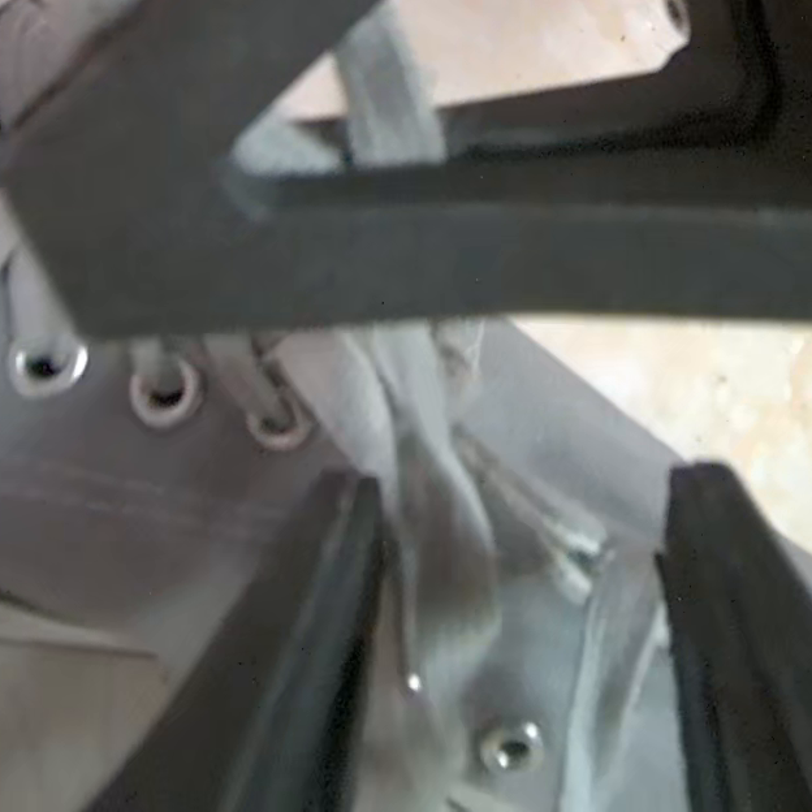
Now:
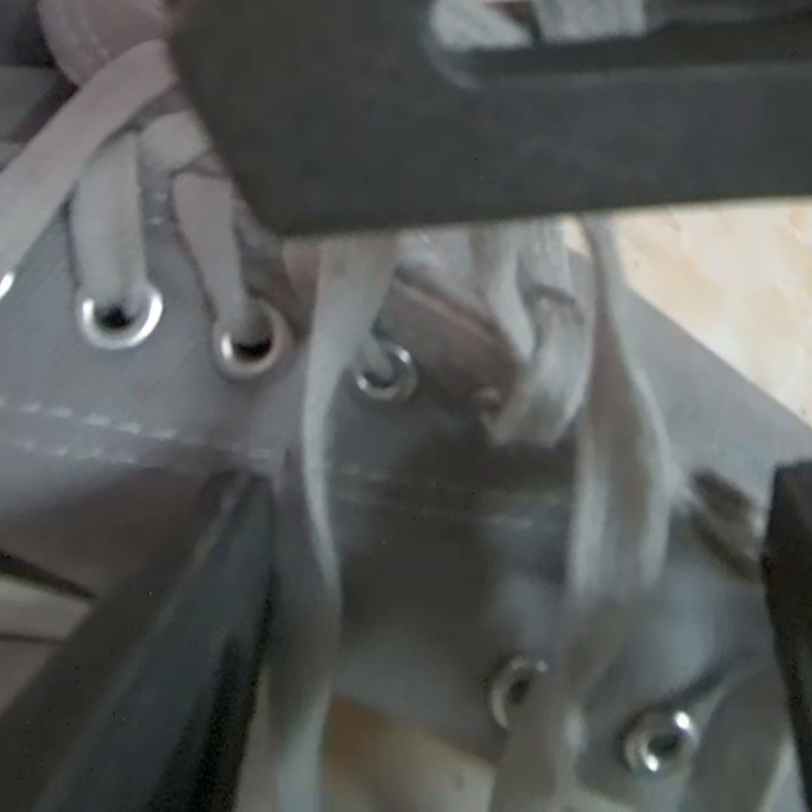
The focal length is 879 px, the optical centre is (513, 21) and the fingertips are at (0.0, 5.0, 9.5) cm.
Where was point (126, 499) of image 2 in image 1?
[47, 525]
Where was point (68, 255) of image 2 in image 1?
[5, 312]
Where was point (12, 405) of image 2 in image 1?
out of view
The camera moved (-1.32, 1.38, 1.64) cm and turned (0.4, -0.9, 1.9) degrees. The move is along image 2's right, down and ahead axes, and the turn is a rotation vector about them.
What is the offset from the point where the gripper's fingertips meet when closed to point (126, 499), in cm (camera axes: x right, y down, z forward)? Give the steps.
In image 1: (47, 525)
Lens distortion: small
With the camera's turn undone = (47, 525) rotated by (-0.4, 0.9, -1.9) degrees = (80, 544)
Parallax in x = 80 - 126 = -46 px
Pixels from centre = 80 - 513 = -433 px
Depth = (focal length * move right - pixels from centre * move ahead) / parallax = (879 * (-1.32) - (-433) * 1.64) / (-46) = (-1160.28 - (-710.12)) / (-46) = -450.16 / (-46) = 9.8 cm
Right of the camera: about -4.3 cm
Down from the camera: about 5.0 cm
From the fingertips = (right, down, depth) - fingertips = (-4.3, 5.0, 9.8) - (0.0, 5.0, 9.5) = (-4.3, 0.0, 0.3) cm
Would closing now pinch that exact spot? maybe
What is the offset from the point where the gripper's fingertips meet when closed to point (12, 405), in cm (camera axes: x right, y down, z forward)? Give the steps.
In image 1: out of view, so can't triangulate
Depth by eye: about 9.6 cm
Right of the camera: about -5.5 cm
Down from the camera: about 3.9 cm
From the fingertips = (right, down, depth) - fingertips = (-5.5, 3.9, 9.6) - (0.0, 5.0, 9.5) = (-5.5, -1.1, 0.1) cm
Would closing now pinch that exact spot? no
